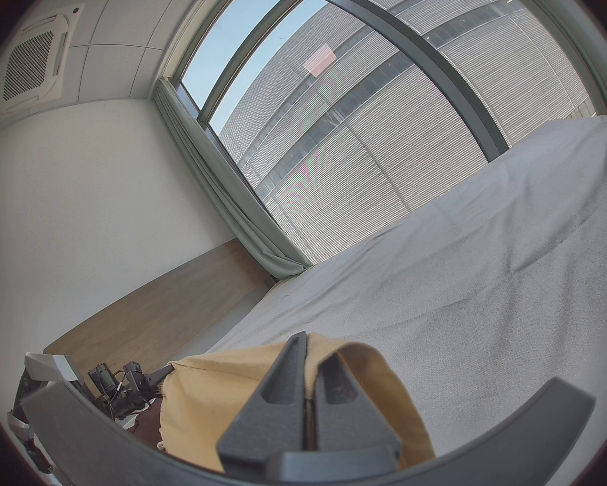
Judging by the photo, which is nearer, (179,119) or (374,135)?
(374,135)

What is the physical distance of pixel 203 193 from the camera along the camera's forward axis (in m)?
1.328

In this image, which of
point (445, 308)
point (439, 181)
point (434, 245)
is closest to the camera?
point (445, 308)

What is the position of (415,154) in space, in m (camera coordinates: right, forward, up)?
(0.577, 0.769, 0.459)

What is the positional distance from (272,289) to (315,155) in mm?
923

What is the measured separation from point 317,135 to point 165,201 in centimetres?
113.5

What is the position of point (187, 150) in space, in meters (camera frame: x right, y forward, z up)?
(-0.966, 1.218, 0.763)

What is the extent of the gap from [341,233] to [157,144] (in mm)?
1716

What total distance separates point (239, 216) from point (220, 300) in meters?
0.569

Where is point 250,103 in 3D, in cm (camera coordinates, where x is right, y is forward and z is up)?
(-40.7, 111.2, 105.8)

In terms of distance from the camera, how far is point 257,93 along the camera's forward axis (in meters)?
1.061

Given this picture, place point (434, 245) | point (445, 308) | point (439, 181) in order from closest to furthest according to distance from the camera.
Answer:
point (445, 308) → point (434, 245) → point (439, 181)

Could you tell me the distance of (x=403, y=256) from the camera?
1.505 ft

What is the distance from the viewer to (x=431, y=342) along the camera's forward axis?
0.601 feet

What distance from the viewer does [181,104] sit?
1.136 m

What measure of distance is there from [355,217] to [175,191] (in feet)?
4.300

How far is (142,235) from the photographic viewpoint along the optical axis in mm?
871

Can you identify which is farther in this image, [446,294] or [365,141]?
[365,141]

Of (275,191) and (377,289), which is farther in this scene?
(275,191)

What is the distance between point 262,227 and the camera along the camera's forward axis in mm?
1199

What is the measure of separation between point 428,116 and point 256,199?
115.3cm

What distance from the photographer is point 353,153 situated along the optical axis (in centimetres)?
91.6

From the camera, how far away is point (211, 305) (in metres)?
0.963
